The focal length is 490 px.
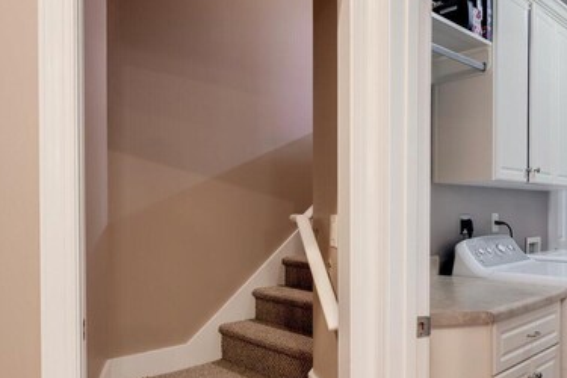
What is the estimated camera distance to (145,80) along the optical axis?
8.15 feet

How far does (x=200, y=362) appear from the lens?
255 centimetres

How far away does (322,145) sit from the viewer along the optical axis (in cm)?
191

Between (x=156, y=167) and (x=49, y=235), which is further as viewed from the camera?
(x=156, y=167)

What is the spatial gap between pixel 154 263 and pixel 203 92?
96cm

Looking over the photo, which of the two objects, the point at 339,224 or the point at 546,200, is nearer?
the point at 339,224

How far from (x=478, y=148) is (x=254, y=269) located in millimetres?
1375

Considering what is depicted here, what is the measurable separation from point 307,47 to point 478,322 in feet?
7.28

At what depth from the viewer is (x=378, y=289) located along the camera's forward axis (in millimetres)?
1305

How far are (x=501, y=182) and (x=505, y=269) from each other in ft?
1.53

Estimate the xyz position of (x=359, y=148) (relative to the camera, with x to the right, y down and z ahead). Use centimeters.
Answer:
(21, -11, 133)

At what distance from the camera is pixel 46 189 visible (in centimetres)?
116

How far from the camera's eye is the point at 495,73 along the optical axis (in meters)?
2.35

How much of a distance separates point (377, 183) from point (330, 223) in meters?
0.51

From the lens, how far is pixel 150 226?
2440mm

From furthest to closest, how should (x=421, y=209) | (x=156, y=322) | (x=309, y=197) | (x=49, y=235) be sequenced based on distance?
(x=309, y=197) → (x=156, y=322) → (x=421, y=209) → (x=49, y=235)

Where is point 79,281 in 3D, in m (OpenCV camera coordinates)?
(-0.50, 0.23, 1.18)

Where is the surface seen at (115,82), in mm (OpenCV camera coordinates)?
(-802, -504, 2377)

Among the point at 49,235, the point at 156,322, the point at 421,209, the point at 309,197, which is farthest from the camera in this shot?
the point at 309,197

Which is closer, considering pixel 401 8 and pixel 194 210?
pixel 401 8

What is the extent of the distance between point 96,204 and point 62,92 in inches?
34.1

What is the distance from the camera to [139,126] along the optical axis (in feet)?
8.02

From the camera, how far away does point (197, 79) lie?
2673 millimetres
